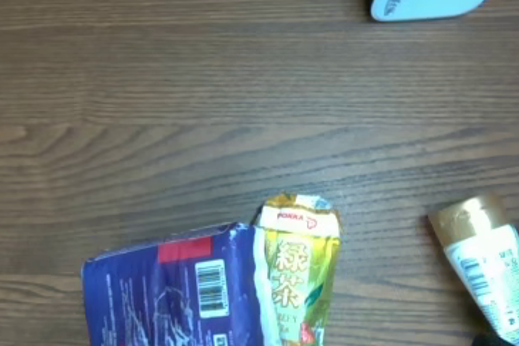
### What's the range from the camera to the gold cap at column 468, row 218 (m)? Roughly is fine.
0.32 meters.

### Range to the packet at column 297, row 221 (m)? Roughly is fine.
0.33 meters.

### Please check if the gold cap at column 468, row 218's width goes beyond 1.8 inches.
No.

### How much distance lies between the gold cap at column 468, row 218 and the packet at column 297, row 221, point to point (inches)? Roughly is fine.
5 inches.

